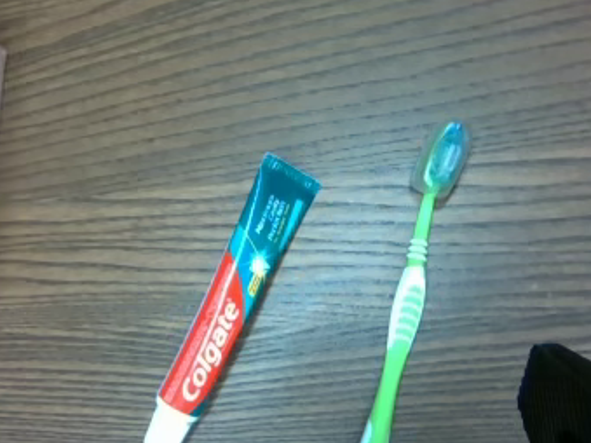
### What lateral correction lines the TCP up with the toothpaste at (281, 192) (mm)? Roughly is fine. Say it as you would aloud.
seventeen millimetres right

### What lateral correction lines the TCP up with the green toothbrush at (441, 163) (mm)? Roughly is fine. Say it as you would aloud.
eighty-seven millimetres right

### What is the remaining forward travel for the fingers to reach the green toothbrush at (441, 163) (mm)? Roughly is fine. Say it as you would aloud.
one hundred fifty-eight millimetres

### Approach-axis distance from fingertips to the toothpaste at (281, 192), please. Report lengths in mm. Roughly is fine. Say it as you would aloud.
one hundred seventy millimetres

